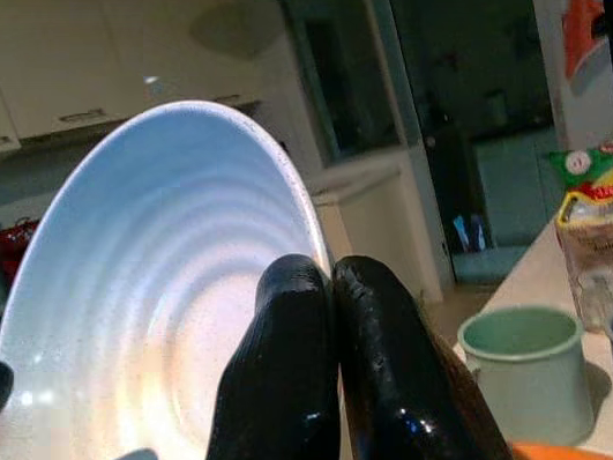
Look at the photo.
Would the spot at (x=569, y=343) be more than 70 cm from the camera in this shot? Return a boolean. false
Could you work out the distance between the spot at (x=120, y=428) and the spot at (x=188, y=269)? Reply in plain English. They're about 6.8 cm apart.
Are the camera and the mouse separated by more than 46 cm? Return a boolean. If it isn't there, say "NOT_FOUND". NOT_FOUND
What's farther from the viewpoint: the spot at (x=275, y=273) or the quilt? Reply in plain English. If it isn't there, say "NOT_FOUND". NOT_FOUND
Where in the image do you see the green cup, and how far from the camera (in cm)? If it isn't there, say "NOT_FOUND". (x=523, y=370), 31.8 cm
